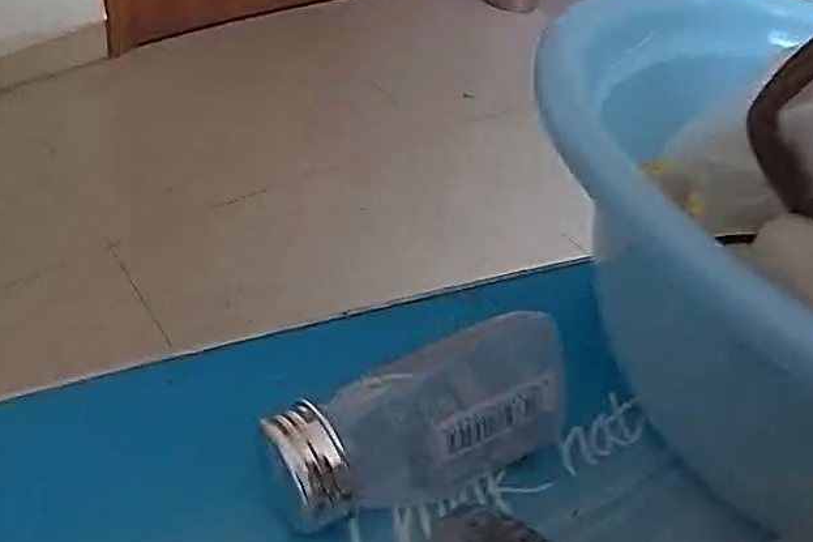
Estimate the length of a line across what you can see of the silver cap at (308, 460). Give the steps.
Actual size ≈ 3.0 cm
Edges: (292, 408), (328, 524)
Apparent size = √((328 - 292)² + (524 - 408)²) = 121 px
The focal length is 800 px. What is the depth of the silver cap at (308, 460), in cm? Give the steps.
Distance from the camera = focal length × actual size / apparent size = 800 × 3.0 / 121 = 19.8 cm
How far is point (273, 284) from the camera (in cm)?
106.0
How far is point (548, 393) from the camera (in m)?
0.218
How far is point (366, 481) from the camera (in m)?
0.196
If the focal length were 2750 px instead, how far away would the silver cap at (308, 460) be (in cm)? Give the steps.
Distance from the camera = focal length × actual size / apparent size = 2750 × 3.0 / 121 = 68.2 cm
